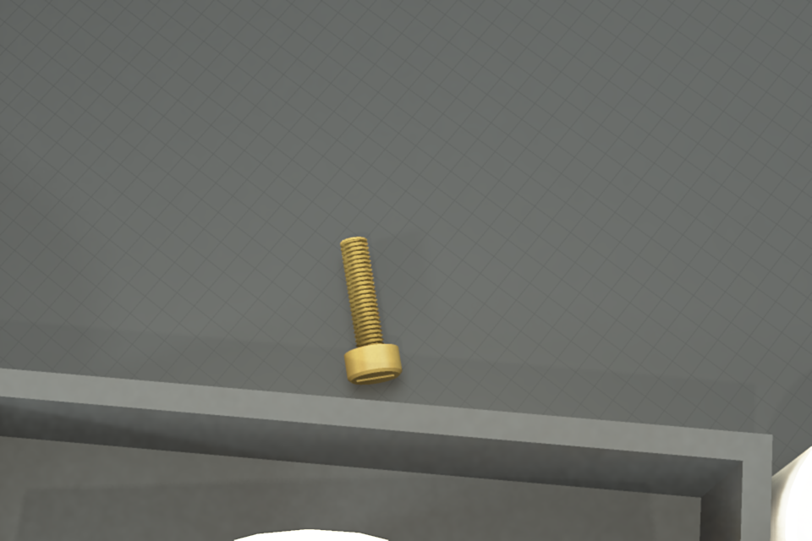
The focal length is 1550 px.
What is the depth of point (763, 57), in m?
0.573
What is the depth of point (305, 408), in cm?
46.0
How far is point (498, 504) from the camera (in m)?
0.523
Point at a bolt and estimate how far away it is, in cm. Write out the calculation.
Location: (365, 320)
Opposite edges: (352, 237), (376, 383)
Size in the image = sqrt((376 - 352)**2 + (383 - 237)**2) = 148 px
Real size ~ 5.2 cm
Distance from the camera = focal length * real size / size in the image = 1550 * 5.2 / 148 = 54.5 cm
